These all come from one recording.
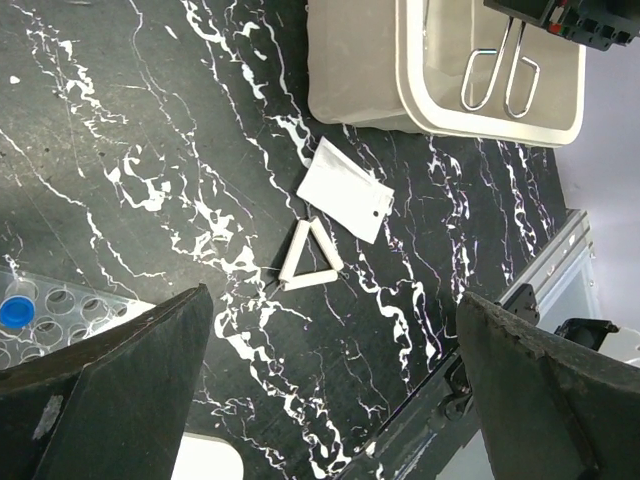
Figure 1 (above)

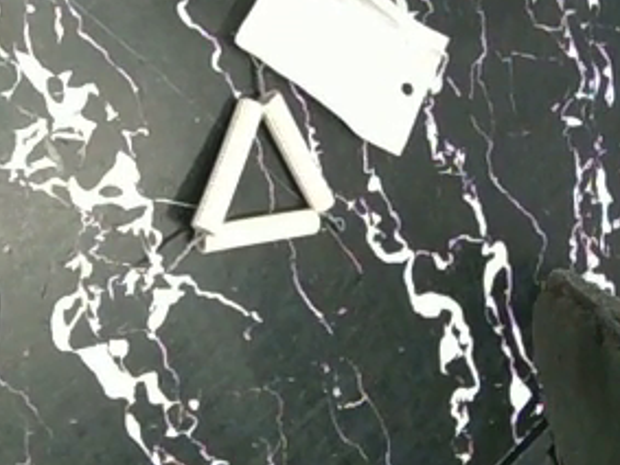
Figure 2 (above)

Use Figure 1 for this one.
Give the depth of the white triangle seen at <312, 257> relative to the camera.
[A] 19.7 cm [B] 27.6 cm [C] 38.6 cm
[C] 38.6 cm

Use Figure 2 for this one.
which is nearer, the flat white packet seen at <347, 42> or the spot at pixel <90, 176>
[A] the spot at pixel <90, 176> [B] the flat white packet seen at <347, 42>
[A] the spot at pixel <90, 176>

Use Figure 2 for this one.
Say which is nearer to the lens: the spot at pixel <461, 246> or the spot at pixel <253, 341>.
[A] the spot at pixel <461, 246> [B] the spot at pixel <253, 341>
[B] the spot at pixel <253, 341>

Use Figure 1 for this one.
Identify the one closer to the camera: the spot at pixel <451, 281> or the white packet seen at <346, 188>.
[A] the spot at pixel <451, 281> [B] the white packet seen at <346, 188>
[B] the white packet seen at <346, 188>

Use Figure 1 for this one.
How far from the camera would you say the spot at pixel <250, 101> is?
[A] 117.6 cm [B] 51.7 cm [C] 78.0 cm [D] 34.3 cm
[D] 34.3 cm

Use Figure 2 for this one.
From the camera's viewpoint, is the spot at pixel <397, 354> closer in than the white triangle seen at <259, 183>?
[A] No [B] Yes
[A] No

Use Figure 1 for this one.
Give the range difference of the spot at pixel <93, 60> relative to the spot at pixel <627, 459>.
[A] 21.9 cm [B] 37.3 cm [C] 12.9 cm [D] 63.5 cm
[A] 21.9 cm

